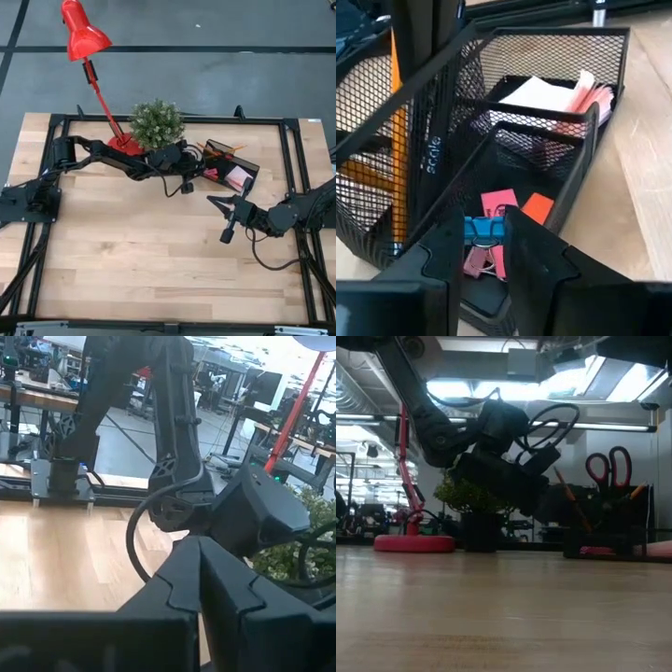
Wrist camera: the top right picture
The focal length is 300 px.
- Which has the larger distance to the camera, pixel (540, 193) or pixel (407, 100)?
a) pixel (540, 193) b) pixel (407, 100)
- a)
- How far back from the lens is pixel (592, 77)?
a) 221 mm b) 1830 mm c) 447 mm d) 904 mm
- a)
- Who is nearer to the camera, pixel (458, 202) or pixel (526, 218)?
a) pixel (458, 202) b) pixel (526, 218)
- b)
